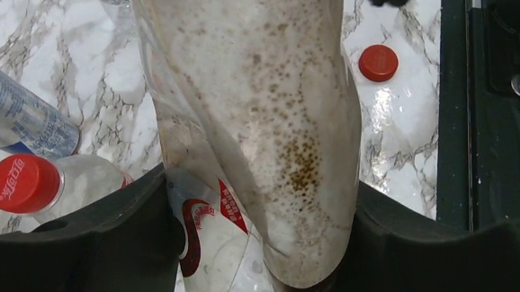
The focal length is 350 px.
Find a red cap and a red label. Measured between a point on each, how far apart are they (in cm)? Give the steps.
Red cap: pixel (22, 184), depth: about 17.5 cm
Red label: pixel (229, 210), depth: about 9.8 cm
Gap across the image: about 11.4 cm
Depth gap = 17.5 - 9.8 = 7.7 cm
Straight-line distance = sqrt(gap across the image^2 + depth gap^2) = sqrt(11.4^2 + 7.7^2) = 13.8 cm
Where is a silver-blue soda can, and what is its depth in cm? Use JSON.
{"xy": [18, 121], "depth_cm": 26.8}
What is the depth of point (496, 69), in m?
0.369
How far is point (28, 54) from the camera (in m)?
0.393
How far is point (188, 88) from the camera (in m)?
0.066
